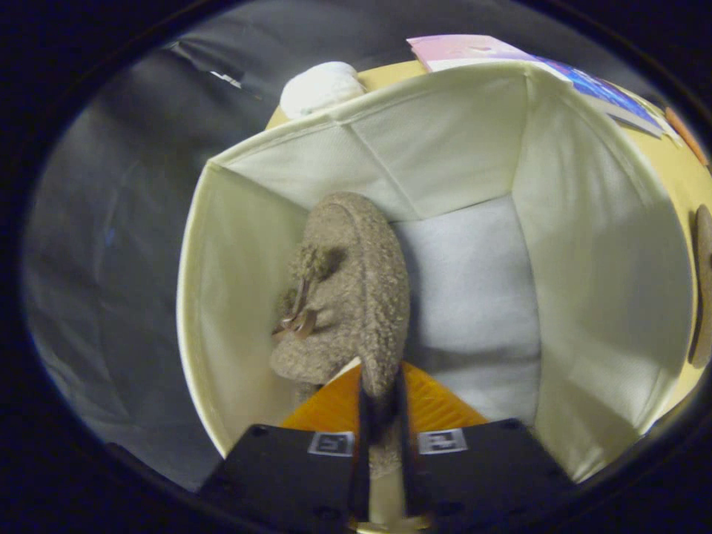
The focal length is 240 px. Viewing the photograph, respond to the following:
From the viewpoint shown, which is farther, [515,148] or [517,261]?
[517,261]

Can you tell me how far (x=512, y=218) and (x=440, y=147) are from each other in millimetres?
115

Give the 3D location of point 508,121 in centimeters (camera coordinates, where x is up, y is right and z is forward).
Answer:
(9.6, 8.1, 9.1)

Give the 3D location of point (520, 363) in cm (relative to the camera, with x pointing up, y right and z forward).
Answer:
(-9.4, 13.7, 15.6)

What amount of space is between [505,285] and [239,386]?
23.3 centimetres

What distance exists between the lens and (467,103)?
8.3cm

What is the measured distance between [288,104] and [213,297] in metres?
0.363

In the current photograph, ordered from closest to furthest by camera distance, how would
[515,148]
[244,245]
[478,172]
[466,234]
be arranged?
[515,148]
[478,172]
[244,245]
[466,234]

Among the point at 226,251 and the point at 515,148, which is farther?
the point at 226,251

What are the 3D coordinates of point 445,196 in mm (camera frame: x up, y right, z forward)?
(67, 72, 184)

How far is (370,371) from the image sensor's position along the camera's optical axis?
0.368 feet

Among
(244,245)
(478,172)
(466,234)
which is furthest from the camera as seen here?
(466,234)

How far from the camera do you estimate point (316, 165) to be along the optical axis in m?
0.143

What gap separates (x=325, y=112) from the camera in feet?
0.322

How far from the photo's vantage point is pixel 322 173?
155mm

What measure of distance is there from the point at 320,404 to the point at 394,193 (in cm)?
16.4

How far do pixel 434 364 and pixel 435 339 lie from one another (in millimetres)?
27

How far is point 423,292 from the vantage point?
210 millimetres

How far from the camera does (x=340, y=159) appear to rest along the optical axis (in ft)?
0.448

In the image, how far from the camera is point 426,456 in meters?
0.048

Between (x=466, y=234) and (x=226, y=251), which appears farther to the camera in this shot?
(x=466, y=234)

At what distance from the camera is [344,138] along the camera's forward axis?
0.116 meters

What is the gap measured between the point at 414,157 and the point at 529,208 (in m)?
0.096
